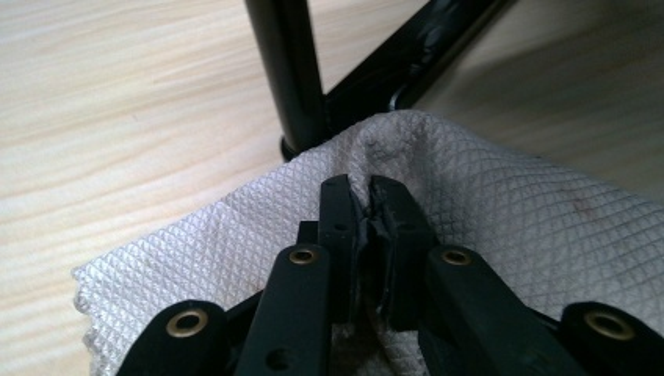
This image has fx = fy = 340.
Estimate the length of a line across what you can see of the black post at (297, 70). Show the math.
Real span ≈ 1.6 cm
Edges: (268, 78), (316, 66)
Span in the image = sqrt((316 - 268)^2 + (78 - 66)^2) = 49 px
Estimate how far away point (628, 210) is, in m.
0.093
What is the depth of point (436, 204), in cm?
10.4
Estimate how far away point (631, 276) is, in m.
0.085
